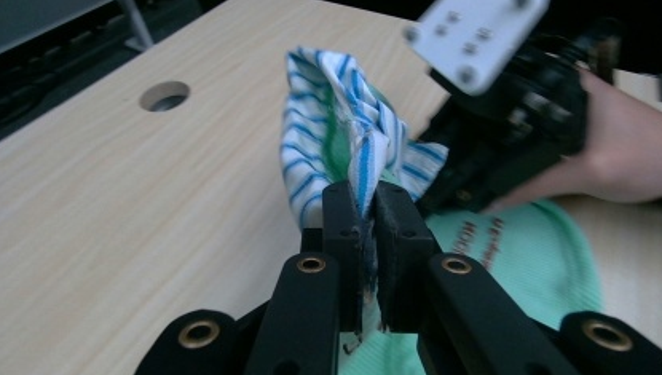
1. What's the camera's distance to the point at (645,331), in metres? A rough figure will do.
0.20 m.
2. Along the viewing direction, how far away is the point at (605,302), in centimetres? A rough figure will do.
21 cm.
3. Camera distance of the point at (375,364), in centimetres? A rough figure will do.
19 cm.
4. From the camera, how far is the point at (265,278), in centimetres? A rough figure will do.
22 cm.
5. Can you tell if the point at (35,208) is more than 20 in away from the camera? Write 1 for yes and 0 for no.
0
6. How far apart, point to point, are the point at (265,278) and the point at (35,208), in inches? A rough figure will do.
8 in.
